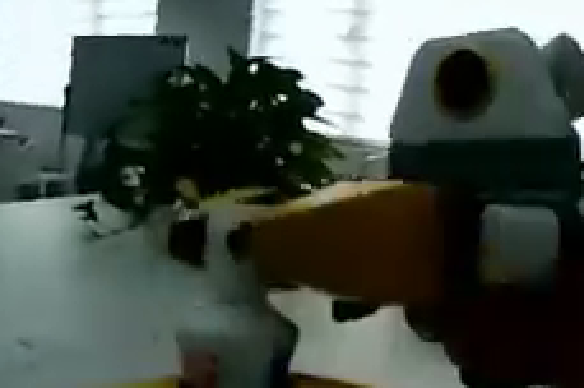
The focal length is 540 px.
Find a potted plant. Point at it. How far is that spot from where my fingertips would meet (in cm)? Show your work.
Where the fingertips would meet: at (205, 359), depth ≈ 12.4 cm
Potted plant: at (205, 136), depth ≈ 93.1 cm
Ahead = object depth − fingertip depth = 93.1 − 12.4 = 80.7 cm
Right of the fingertips ≈ -1.6 cm
Down from the fingertips ≈ -7.8 cm
Distance = √(ahead² + right² + down²) = √(80.7² + (-1.6)² + (-7.8)²) = 81.1 cm
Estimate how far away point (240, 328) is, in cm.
9.8
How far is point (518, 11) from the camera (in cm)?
208.4
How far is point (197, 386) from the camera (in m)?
0.10
